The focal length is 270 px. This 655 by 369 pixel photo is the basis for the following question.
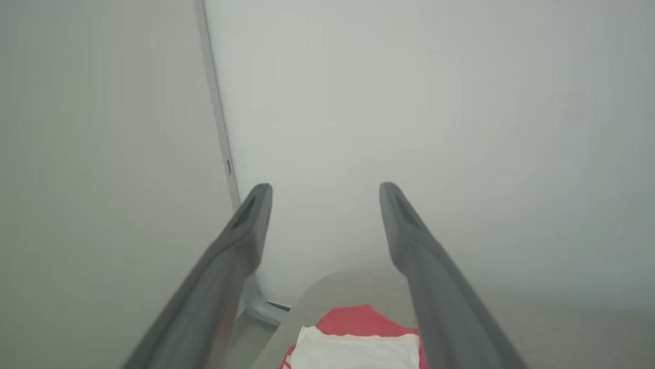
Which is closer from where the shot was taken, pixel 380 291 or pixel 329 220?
pixel 380 291

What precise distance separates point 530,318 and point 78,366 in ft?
2.297

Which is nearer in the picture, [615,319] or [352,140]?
[615,319]

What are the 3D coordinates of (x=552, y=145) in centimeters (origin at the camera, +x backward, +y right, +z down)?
(-43.6, 38.0, -6.5)

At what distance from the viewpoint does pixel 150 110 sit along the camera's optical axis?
536 millimetres

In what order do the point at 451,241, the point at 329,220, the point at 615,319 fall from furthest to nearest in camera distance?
1. the point at 329,220
2. the point at 451,241
3. the point at 615,319

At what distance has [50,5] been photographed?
381 mm

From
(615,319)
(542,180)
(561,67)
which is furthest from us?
(542,180)

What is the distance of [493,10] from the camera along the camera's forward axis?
40.9cm

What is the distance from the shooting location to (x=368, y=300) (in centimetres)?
41.6

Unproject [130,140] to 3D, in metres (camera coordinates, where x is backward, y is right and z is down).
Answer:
(-0.505, -0.369, -0.082)

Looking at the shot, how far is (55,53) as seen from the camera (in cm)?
39.3

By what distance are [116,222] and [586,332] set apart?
73.3 cm

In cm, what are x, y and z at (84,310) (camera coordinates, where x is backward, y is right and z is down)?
(-45.4, -40.6, 21.2)

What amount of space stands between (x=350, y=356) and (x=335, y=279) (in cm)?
23.5

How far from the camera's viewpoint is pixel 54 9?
1.263 ft

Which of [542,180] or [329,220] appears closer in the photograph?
[542,180]

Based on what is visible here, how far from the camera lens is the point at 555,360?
289 millimetres

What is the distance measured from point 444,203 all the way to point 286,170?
15.00 inches

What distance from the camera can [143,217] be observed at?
0.538m

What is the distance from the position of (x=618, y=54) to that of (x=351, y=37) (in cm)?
42.8

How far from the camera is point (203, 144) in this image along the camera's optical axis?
654 mm

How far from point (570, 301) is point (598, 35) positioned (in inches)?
18.70
